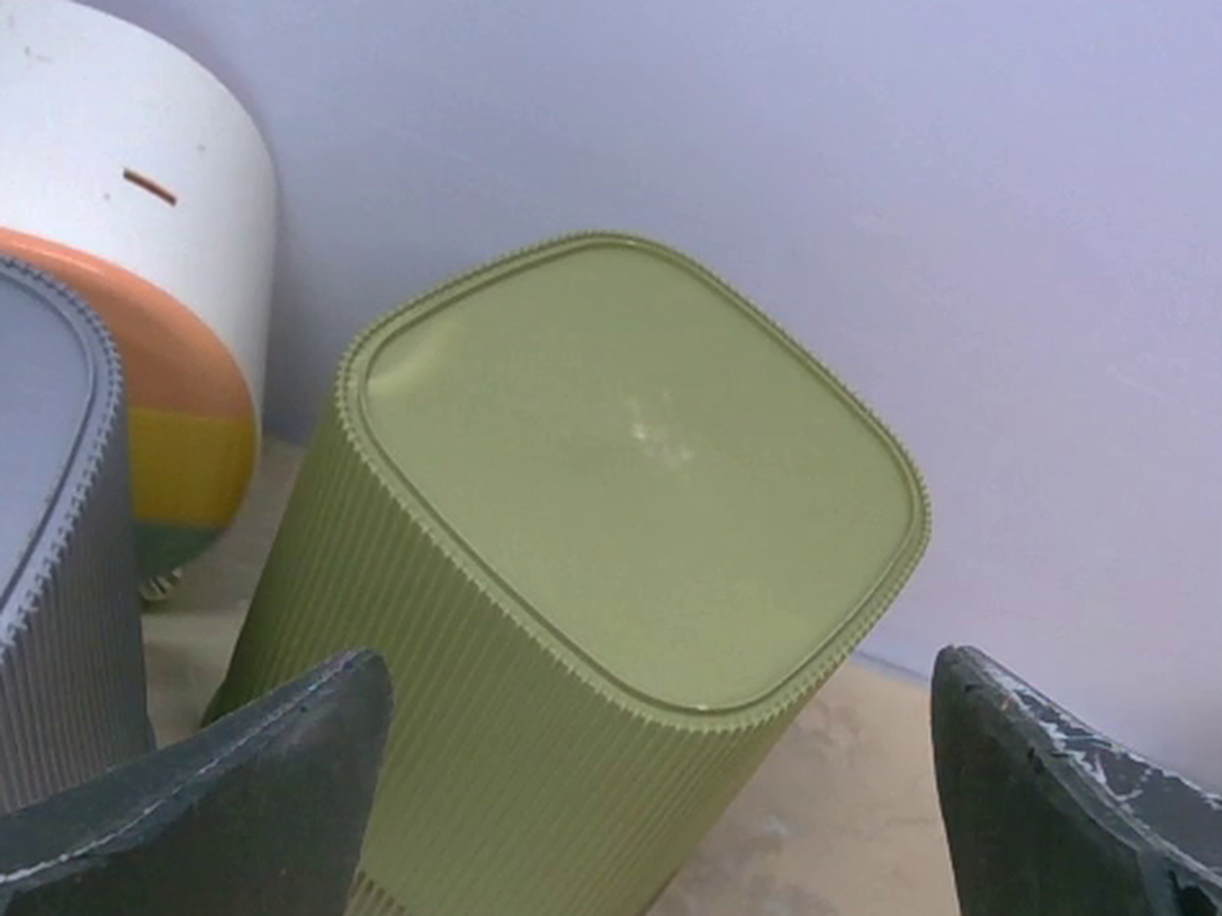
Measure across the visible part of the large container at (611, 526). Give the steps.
Physical span ≈ 18.7 cm
Opposite edges: (310, 458), (732, 796)
Apparent span = √((732 - 310)² + (796 - 458)²) = 541 px
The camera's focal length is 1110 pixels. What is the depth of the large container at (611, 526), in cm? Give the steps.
Depth = focal length · physical span / apparent span = 1110 · 18.7 / 541 = 38.4 cm
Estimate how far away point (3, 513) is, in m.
0.291
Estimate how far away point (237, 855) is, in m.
0.098
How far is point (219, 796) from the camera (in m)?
0.094
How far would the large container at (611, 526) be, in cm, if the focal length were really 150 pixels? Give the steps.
Depth = focal length · physical span / apparent span = 150 · 18.7 / 541 = 5.2 cm
